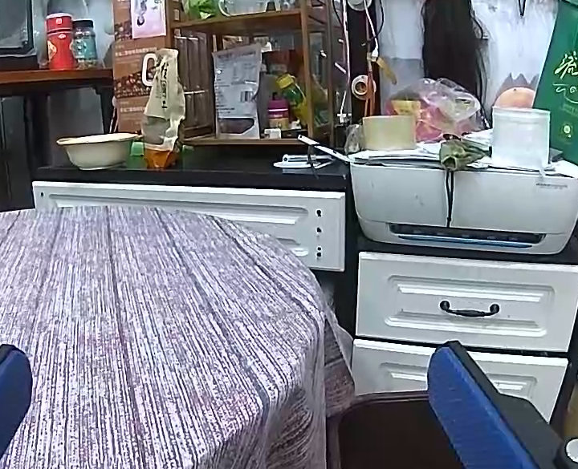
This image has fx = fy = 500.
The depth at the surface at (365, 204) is 33.2 inches.
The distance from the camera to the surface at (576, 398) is 36.9 inches.
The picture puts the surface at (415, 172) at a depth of 30.5 inches.
